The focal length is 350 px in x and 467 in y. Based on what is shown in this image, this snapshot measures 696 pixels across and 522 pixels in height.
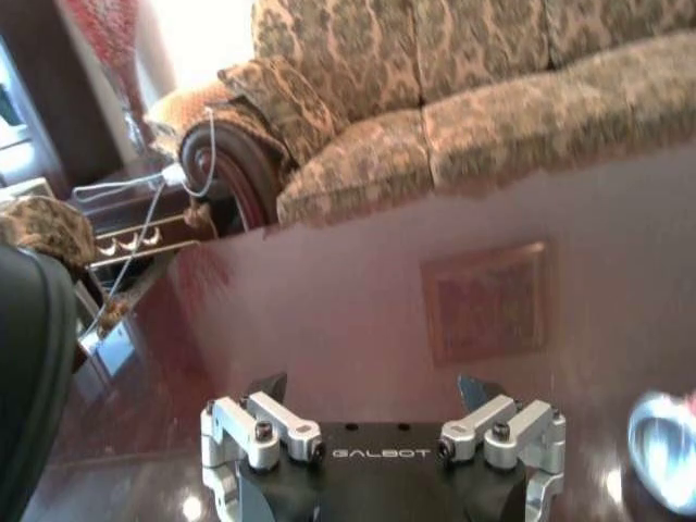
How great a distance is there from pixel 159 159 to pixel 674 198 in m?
1.970

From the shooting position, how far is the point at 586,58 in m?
1.420

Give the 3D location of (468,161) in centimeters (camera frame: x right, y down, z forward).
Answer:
(35.2, -23.6, 107.3)

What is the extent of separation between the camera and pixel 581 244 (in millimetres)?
502

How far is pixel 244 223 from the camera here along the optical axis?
133.3cm

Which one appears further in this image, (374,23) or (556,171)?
(374,23)

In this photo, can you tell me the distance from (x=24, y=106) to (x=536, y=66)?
2.459 meters

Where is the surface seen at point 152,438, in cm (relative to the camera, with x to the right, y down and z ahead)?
(-24.6, 16.1, 43.1)

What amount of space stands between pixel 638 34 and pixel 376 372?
5.409ft

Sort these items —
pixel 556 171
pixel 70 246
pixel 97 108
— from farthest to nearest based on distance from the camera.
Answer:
pixel 97 108, pixel 70 246, pixel 556 171

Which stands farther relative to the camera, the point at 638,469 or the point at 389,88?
the point at 389,88

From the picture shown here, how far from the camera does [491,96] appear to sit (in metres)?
1.312

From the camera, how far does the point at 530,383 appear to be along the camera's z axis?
353 millimetres

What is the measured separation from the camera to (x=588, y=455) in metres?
0.290

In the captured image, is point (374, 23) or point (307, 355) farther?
point (374, 23)

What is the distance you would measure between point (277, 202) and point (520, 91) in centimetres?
91.4

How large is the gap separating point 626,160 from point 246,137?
105.4 cm

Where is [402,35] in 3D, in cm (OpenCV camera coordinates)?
(22.1, -75.6, 154.8)

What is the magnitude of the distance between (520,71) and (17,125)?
2.517 m

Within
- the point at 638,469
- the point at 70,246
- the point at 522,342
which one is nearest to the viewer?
the point at 638,469

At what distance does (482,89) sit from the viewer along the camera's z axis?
4.753ft

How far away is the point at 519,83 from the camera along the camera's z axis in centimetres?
136.8

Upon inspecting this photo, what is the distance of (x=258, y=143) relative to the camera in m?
1.227
